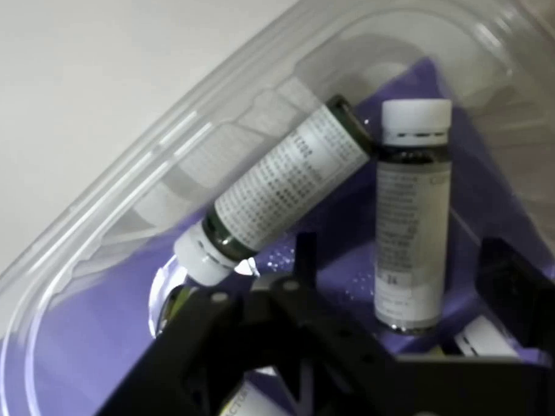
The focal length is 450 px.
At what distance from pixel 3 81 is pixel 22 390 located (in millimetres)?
133

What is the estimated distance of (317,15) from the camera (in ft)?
0.522

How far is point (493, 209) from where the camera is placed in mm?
162

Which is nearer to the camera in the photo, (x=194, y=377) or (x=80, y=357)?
(x=194, y=377)

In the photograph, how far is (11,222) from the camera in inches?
7.69

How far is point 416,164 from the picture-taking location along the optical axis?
0.141 meters

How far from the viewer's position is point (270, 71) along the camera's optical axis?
16.6 centimetres

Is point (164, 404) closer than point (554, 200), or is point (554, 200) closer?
point (164, 404)

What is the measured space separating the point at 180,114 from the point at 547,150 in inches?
5.40

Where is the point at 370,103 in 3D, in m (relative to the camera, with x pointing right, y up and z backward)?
(0.034, 0.038, -0.161)

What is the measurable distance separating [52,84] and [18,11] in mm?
28

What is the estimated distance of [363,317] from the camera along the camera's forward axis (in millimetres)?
177

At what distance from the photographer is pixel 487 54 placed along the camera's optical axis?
152 millimetres

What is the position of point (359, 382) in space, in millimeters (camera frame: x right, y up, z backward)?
(15, -31, -79)

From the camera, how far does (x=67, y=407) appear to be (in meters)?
0.207

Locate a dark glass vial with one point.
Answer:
(412,232)

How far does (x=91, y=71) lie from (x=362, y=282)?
132mm

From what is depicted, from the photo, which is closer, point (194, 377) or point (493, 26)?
point (194, 377)
